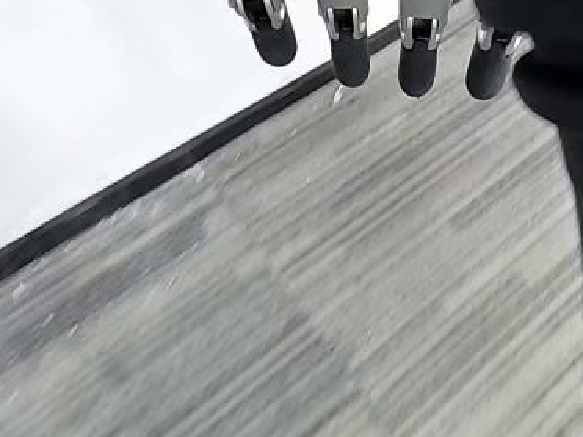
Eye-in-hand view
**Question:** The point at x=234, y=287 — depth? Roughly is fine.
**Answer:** Looks like 59 centimeters.

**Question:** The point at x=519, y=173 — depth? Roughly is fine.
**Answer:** Looks like 63 centimeters.

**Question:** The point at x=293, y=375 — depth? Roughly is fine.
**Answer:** Looks like 57 centimeters.

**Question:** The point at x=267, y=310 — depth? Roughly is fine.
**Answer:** Looks like 58 centimeters.

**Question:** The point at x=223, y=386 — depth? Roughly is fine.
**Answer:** Looks like 57 centimeters.

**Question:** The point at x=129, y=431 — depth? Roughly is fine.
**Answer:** Looks like 56 centimeters.

